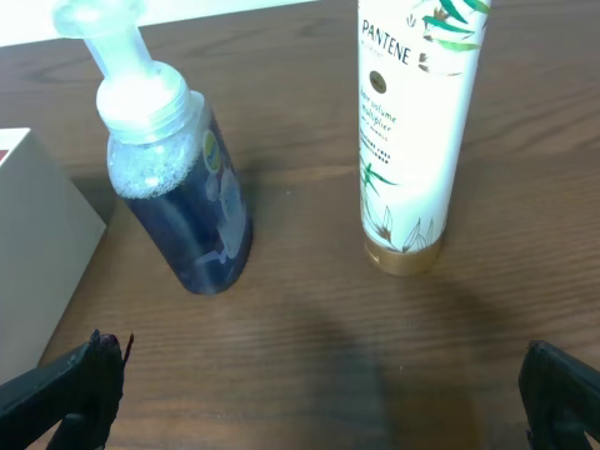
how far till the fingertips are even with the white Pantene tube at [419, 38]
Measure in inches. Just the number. 3.2
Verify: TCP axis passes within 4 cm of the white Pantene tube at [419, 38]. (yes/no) No.
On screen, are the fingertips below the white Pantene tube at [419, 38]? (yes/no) Yes.
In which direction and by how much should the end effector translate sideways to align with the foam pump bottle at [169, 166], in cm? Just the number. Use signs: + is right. -7.1
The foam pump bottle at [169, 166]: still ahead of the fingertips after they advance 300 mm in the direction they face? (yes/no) No.
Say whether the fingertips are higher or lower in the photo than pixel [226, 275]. Lower.
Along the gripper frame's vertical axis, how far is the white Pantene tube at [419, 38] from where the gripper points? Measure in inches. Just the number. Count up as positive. 2.8
